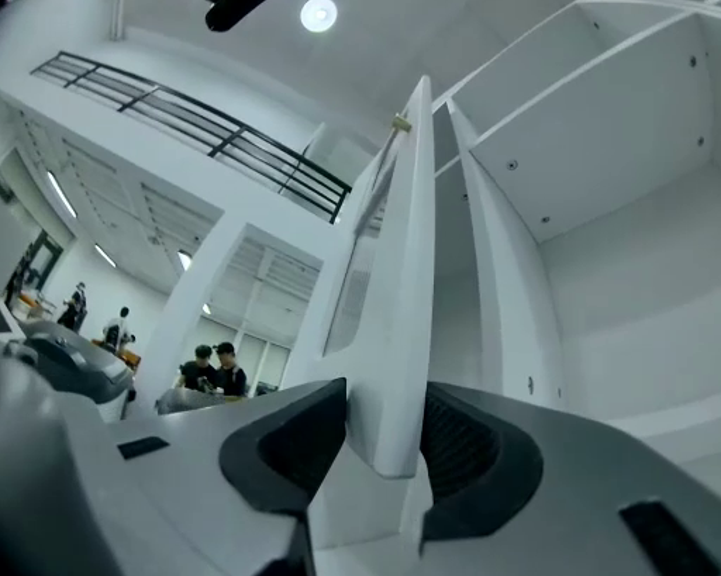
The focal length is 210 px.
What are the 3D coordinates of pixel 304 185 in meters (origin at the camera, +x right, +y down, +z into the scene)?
(-0.673, -1.204, 2.342)

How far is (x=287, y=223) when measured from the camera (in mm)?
1873

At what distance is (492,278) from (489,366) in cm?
6.3

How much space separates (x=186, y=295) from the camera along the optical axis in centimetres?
129.8

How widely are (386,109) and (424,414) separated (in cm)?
415.1

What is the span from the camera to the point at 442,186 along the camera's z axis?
0.282 m

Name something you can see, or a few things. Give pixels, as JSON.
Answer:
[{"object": "door", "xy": [404, 303]}, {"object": "cabinet", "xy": [637, 204]}]

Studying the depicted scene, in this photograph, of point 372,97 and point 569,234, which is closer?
point 569,234

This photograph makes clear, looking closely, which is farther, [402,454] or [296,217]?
[296,217]

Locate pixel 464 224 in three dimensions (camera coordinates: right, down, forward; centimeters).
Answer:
(17.7, -11.0, 33.1)

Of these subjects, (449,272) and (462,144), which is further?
(449,272)

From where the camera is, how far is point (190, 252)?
110.78 inches

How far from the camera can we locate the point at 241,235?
169.5 cm

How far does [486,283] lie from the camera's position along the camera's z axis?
5.37 inches

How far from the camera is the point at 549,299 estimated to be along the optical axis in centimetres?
25.0

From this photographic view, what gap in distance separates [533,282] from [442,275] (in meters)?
0.272

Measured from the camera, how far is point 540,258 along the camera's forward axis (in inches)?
11.27

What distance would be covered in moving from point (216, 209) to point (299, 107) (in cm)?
250.0
